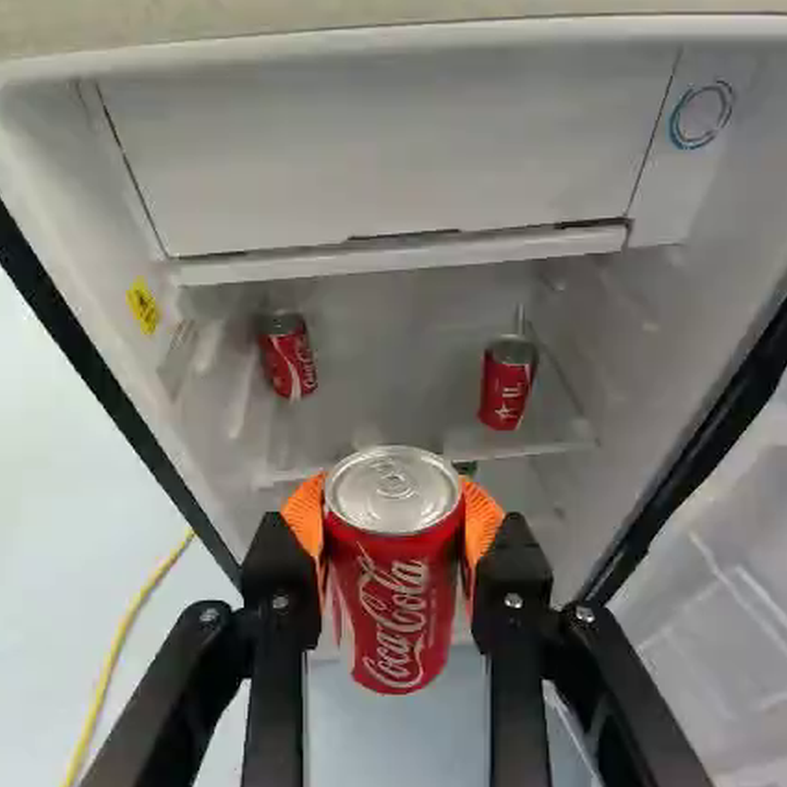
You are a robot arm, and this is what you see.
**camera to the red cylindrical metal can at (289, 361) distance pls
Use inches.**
approx. 21 in

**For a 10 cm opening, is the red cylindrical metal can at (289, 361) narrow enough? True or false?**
true

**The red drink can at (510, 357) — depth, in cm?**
approx. 47 cm

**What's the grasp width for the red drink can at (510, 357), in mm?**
approx. 51 mm

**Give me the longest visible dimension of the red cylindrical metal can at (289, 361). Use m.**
approx. 0.11 m

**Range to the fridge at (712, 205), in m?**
approx. 0.31 m

